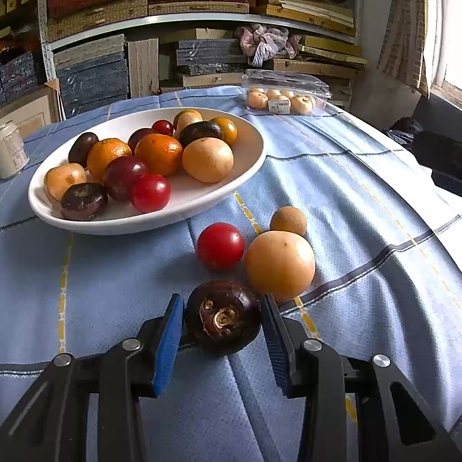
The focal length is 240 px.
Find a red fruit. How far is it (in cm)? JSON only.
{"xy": [220, 246], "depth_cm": 14.5}
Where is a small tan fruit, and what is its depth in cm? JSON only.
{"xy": [288, 221], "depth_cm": 16.5}
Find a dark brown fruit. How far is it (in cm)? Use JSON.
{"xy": [223, 320], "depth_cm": 11.2}
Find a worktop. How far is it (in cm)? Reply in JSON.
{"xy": [356, 192], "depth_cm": 22.8}
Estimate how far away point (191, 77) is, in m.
1.05
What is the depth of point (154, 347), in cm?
7.8
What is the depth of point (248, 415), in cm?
9.9
